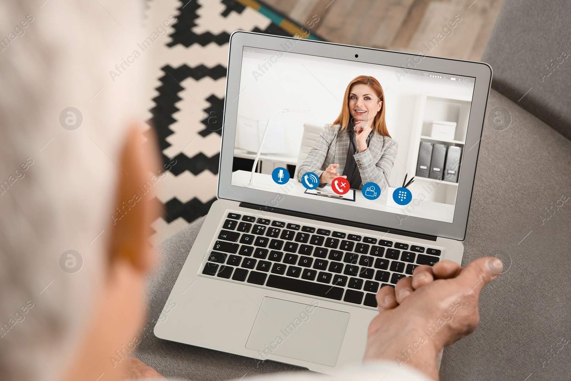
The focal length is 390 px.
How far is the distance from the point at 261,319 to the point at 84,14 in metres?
0.52

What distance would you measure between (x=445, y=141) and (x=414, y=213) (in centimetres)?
14

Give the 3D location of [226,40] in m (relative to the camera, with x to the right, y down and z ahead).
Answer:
(-0.29, -0.75, 1.95)

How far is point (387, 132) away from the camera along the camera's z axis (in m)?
0.70

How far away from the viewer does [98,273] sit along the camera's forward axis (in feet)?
0.93

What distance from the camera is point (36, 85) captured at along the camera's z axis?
0.66 feet

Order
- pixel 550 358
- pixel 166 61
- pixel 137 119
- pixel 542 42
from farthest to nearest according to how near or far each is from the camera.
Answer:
1. pixel 166 61
2. pixel 542 42
3. pixel 550 358
4. pixel 137 119

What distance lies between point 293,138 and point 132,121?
0.45 meters

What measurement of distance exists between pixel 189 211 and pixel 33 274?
1336 millimetres

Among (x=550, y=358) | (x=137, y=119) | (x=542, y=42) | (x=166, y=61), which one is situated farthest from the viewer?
(x=166, y=61)

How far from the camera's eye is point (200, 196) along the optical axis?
1.58 m

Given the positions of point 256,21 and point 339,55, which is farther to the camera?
point 256,21

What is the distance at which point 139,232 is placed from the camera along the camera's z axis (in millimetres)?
409

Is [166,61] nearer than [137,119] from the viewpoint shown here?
No

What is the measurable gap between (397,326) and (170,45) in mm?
1823

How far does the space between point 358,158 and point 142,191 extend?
1.47 ft

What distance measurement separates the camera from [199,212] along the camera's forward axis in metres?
1.54

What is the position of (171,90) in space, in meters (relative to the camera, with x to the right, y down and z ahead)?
(-0.54, -0.47, 1.84)

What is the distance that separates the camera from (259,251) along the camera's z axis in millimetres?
708

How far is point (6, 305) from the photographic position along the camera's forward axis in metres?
0.22

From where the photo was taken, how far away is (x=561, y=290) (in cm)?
68

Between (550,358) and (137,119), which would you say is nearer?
(137,119)

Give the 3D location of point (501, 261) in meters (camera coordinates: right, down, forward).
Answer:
(0.40, 0.13, 0.72)
